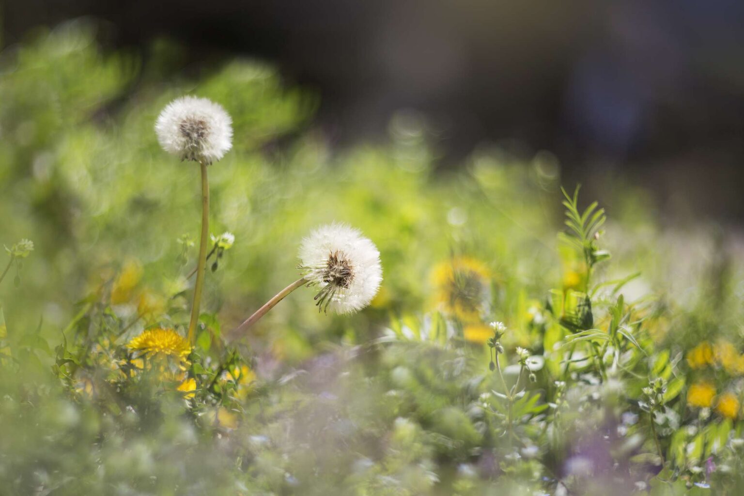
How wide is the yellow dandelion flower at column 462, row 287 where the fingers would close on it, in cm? About 3.5 cm, judging by the image.
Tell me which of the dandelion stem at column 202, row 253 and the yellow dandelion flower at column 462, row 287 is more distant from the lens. The yellow dandelion flower, by depth.
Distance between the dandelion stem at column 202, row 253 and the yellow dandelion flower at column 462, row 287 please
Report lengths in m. Somewhere around 0.190 m.
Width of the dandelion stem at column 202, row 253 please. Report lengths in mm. Maybe 3 mm.
